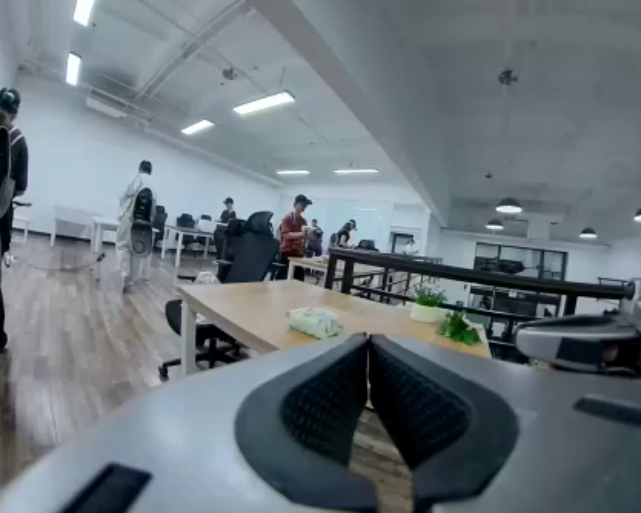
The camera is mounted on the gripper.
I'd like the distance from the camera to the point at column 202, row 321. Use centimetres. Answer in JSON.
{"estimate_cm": 135.1}
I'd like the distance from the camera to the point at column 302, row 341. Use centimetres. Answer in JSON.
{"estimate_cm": 71.3}
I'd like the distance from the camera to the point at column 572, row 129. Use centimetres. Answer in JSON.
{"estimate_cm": 213.7}
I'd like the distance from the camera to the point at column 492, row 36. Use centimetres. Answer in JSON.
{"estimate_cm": 142.3}
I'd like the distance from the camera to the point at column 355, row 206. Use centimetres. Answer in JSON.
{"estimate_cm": 606.4}
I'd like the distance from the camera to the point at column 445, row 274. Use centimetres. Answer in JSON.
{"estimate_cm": 125.1}
